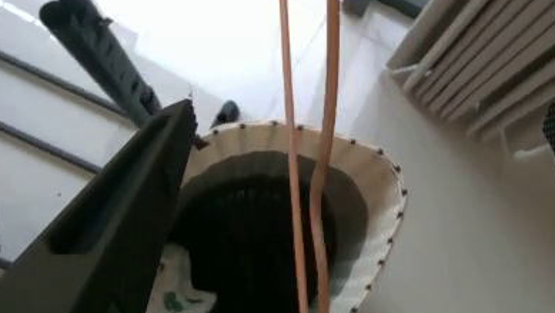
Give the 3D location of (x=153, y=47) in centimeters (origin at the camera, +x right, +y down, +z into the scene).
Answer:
(-27.0, -24.0, 103.5)

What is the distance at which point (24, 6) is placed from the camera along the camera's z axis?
100.9 centimetres

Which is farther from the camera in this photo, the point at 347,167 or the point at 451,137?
the point at 451,137

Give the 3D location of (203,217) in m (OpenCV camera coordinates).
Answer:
(-0.136, 0.113, 0.899)

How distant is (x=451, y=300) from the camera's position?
3.354 ft

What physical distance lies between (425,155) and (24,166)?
847 mm

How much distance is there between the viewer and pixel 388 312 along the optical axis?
1027 millimetres

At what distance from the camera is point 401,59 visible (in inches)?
39.61

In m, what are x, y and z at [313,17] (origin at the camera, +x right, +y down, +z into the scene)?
(0.086, -0.330, 1.077)

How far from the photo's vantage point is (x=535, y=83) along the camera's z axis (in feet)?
2.544

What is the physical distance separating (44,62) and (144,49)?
199 mm

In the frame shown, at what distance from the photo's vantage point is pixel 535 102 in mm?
821

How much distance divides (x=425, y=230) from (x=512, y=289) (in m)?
0.241

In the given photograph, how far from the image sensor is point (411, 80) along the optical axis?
1.012m

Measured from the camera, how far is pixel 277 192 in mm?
902

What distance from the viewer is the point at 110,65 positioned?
0.460 metres

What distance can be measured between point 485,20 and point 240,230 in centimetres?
60.7

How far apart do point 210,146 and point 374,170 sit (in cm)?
25.2

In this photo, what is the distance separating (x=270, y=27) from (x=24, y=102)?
1.755ft

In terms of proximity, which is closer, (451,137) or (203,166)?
(203,166)

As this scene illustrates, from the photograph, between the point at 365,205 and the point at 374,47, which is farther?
the point at 374,47
